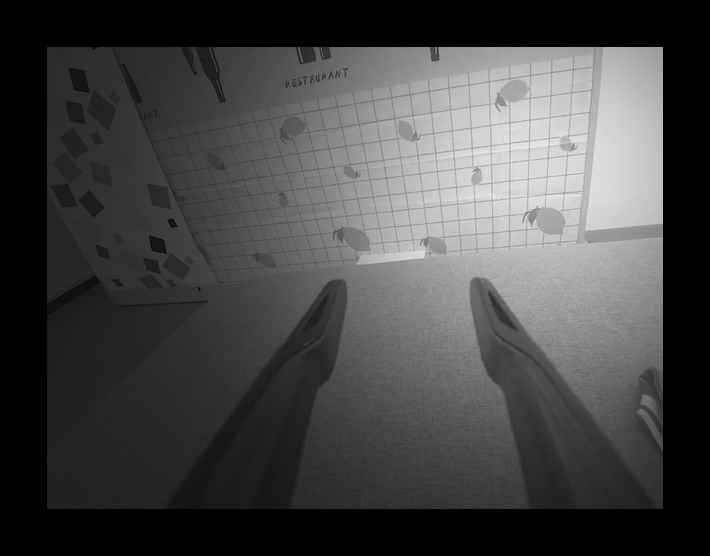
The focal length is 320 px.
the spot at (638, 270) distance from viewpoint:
31.8 cm
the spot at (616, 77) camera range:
78.5 cm
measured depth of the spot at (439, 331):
31.1 cm
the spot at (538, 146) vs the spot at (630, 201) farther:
The spot at (630, 201)
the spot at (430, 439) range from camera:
21.9 cm
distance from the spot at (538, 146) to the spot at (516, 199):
15.2 cm
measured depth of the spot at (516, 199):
85.5 cm
